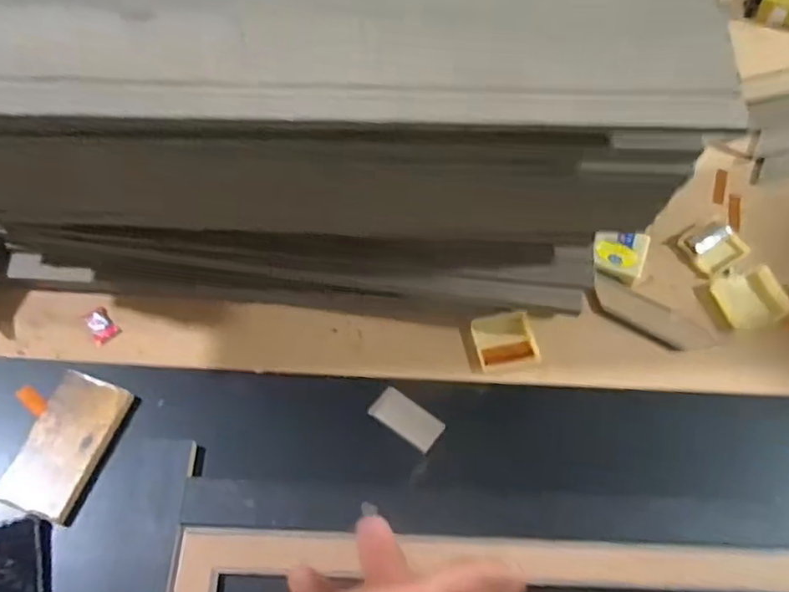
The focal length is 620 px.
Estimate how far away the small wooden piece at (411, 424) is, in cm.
69.9
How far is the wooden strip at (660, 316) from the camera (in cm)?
76.5
